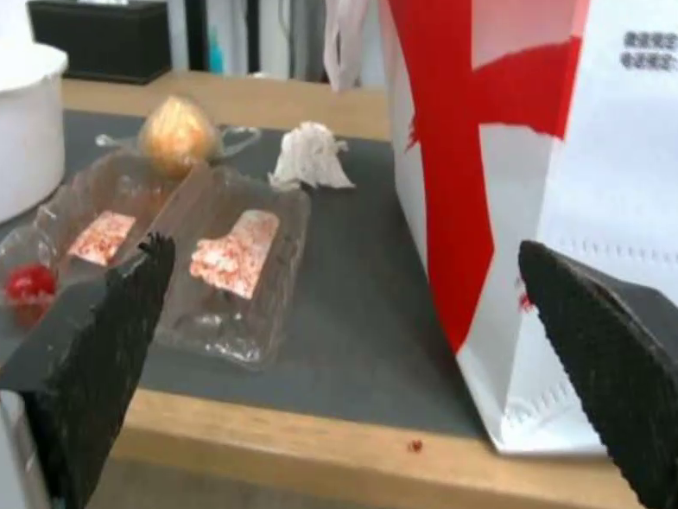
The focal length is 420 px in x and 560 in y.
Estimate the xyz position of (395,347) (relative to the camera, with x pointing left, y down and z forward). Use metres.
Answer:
(-0.040, 0.050, 0.308)

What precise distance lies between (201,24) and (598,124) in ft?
3.09

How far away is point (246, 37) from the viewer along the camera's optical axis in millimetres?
1493

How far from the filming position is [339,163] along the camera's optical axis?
541 millimetres

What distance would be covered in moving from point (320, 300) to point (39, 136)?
11.45 inches

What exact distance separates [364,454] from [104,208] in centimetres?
30.1

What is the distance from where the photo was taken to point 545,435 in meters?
0.25

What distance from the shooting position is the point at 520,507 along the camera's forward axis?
0.24 m

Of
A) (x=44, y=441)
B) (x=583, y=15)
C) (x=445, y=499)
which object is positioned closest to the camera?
(x=44, y=441)

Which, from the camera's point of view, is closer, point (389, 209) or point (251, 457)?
point (251, 457)

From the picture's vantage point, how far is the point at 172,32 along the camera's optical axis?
39.47 inches

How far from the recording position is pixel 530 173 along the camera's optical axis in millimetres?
205

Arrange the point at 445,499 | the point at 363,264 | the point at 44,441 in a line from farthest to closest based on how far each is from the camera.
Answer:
the point at 363,264 → the point at 445,499 → the point at 44,441

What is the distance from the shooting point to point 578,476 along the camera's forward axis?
0.25 metres

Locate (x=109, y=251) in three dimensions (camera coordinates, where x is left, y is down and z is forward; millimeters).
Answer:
(194, -2, 344)

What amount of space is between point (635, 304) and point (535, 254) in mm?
31

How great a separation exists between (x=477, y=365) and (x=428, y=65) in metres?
0.13

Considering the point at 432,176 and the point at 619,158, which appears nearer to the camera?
the point at 619,158

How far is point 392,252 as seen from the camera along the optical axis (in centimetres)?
39.7

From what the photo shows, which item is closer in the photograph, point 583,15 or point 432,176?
point 583,15

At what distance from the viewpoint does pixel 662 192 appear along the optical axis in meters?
0.20

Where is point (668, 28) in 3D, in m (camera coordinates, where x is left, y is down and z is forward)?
(-0.136, -0.070, 0.180)

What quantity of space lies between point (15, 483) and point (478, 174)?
0.21 metres
